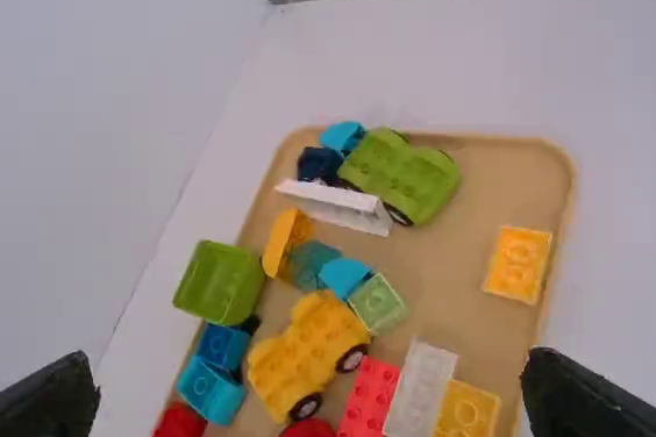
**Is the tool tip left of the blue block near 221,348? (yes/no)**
No.

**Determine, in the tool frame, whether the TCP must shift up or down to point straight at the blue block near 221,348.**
Down.

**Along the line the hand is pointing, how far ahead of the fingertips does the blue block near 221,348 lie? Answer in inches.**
8.4 in.

